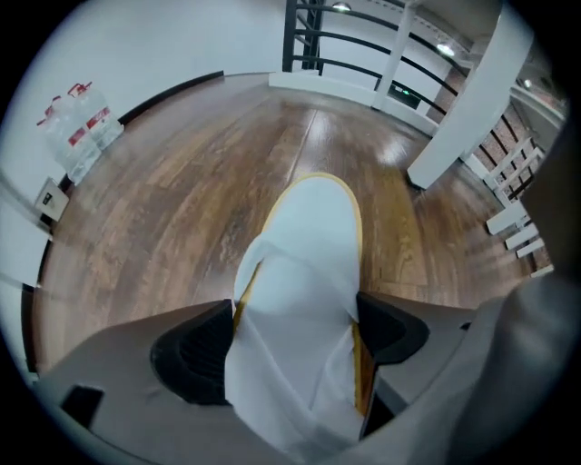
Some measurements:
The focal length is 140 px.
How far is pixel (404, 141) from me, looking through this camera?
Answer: 42.9 cm
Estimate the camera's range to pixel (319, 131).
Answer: 35.3 cm
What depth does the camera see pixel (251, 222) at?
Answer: 19.1 cm
